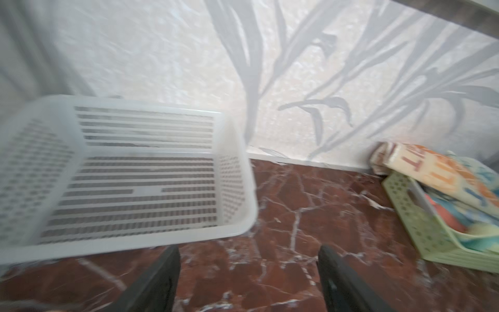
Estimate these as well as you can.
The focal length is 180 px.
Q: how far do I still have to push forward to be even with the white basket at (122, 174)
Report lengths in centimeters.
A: About 23.2 centimeters
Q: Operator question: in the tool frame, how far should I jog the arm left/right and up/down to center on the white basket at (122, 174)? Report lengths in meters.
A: Left 0.244 meters / down 0.098 meters
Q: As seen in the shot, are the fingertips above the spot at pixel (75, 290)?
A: Yes
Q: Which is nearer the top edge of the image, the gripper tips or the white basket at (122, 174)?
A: The white basket at (122, 174)
